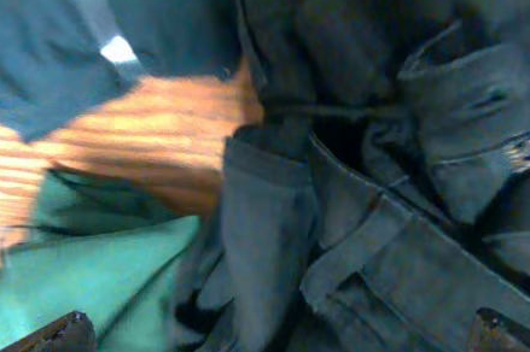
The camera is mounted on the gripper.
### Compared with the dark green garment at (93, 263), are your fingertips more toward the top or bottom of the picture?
The fingertips are closer to the bottom edge than the dark green garment at (93, 263).

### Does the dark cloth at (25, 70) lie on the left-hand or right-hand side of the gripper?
Pretty sure it's left.

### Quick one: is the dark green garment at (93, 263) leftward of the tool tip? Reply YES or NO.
YES

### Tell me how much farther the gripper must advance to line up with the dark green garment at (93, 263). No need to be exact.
Still 3 inches.

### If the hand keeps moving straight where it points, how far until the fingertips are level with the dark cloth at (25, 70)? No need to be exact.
About 5 inches, forward only.

